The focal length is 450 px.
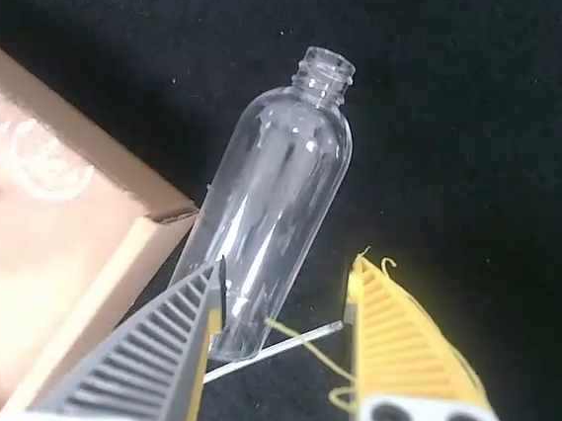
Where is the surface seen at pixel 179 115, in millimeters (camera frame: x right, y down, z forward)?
(-45, -42, 197)

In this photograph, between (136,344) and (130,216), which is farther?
(130,216)

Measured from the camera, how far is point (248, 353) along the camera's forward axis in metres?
0.165

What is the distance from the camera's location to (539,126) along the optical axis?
17.8 centimetres

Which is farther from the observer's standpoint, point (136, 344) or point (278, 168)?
point (278, 168)

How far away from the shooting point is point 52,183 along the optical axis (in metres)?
0.206

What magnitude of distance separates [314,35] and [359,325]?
0.423 ft

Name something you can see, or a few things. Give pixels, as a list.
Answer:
- thin clear tube (276,347)
- clear bottle (280,192)

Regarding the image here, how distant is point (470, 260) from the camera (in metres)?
0.184

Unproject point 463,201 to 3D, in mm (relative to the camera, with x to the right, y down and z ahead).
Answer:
(74, -4, 183)

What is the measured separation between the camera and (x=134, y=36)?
0.198 metres

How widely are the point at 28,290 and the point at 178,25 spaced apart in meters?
0.141

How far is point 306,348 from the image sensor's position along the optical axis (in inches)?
7.68

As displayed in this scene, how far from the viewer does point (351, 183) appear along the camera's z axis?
0.188m

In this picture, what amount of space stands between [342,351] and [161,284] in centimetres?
8.5

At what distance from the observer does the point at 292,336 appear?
19.6cm

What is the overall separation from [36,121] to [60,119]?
0.75 inches
